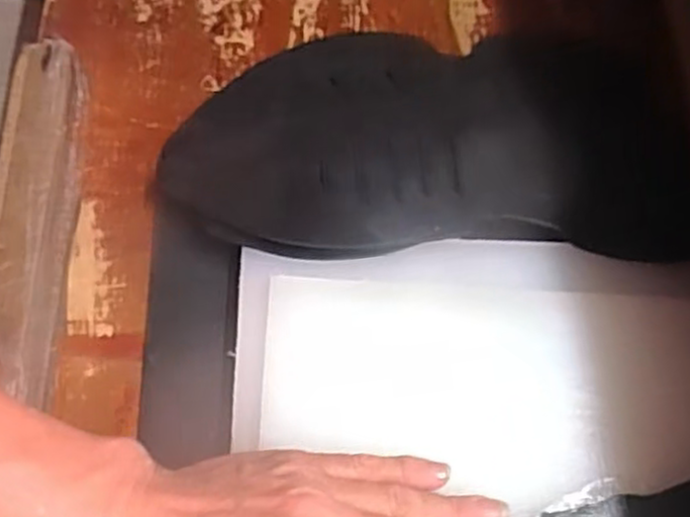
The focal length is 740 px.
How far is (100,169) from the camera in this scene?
442 millimetres

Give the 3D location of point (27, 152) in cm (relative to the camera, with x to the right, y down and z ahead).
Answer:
(-17.7, -5.9, 41.7)

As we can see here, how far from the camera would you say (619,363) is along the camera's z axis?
0.376 meters

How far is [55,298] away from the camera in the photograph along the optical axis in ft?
1.333

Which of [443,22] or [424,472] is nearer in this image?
[424,472]

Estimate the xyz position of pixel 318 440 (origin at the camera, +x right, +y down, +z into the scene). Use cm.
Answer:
(-1.2, 8.4, 34.0)

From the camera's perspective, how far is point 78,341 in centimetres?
39.9

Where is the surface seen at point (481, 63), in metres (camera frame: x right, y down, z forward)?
(0.088, -0.126, 0.484)

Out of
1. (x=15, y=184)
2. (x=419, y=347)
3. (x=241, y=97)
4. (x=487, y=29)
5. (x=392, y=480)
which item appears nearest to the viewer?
(x=392, y=480)

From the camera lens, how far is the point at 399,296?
0.380 m

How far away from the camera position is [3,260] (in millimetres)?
390

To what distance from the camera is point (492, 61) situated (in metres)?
0.484

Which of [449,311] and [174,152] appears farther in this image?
[174,152]

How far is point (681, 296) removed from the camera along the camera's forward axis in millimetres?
395

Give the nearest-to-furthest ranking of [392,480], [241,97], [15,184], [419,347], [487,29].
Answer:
1. [392,480]
2. [419,347]
3. [15,184]
4. [241,97]
5. [487,29]

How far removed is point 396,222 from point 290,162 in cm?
6.7

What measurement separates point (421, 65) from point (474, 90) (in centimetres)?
4.0

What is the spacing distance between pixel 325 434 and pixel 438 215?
13.5 centimetres

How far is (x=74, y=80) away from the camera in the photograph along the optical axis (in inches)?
17.81

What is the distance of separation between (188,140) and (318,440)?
0.193 meters

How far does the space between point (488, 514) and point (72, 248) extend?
10.47 inches

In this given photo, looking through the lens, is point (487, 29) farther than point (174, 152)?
Yes
